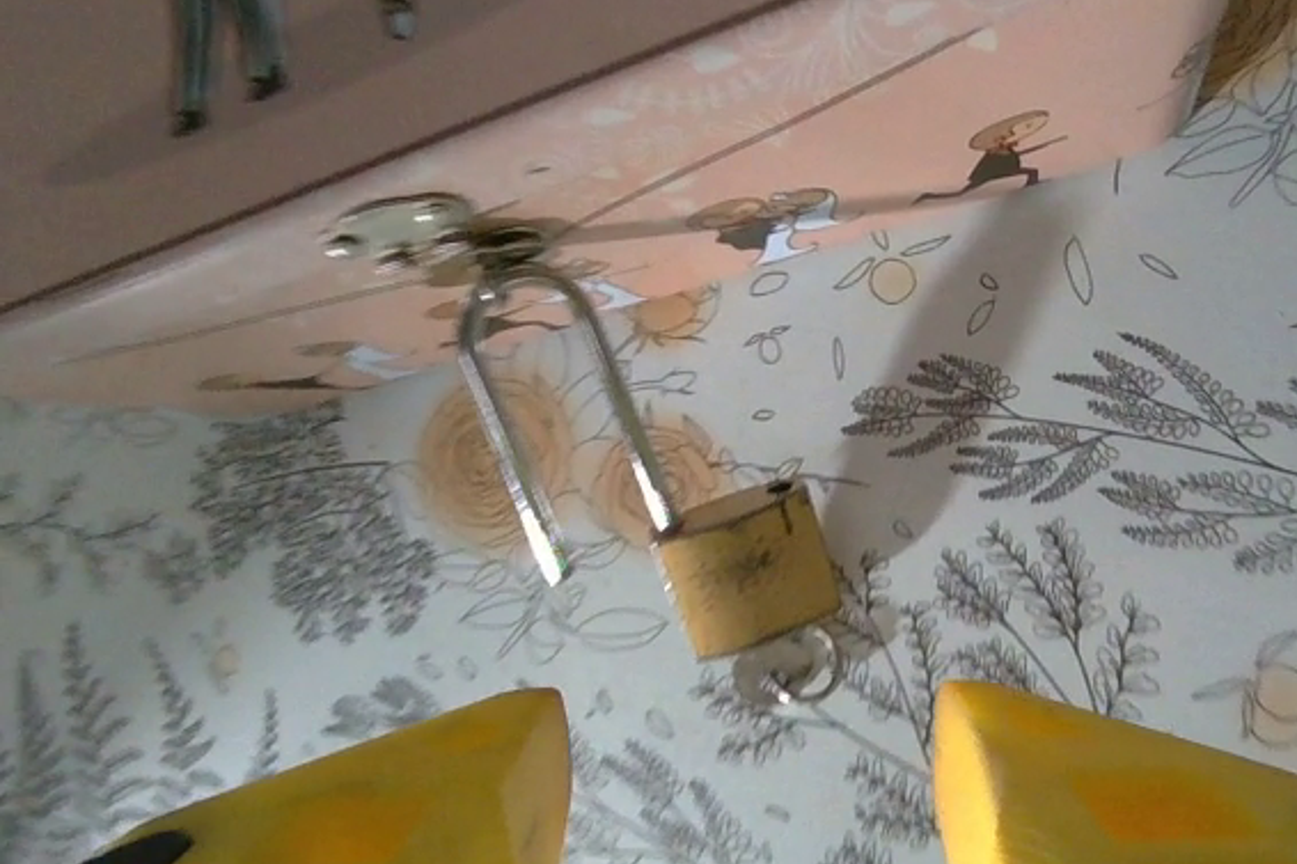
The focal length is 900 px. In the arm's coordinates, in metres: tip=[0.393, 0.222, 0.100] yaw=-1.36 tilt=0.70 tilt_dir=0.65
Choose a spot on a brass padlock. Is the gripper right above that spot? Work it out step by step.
Brass padlock: at (745, 562)
Spot straight below the gripper: (893, 648)
Error right in the picture ≈ -0.022 m
Error up in the picture ≈ 0.017 m
Picture right, in the arm's axes = (cos(yaw), sin(yaw)) = (cos(-1.36), sin(-1.36)) = (0.209, -0.978)
Picture up, in the arm's axes = (-sin(yaw), cos(yaw)) = (0.978, 0.209)
Move = error right × picture right + error up × picture up = -0.022 × (0.209, -0.978) + 0.017 × (0.978, 0.209) = (0.012, 0.025) m
Target = tip + move = (0.393, 0.222) + (0.012, 0.025) = (0.405, 0.247) m
Distance to move = √(0.012² + 0.025²) = 0.028 m
Lined up (within 0.02 m)? 0.028 ≥ 0.02, so no
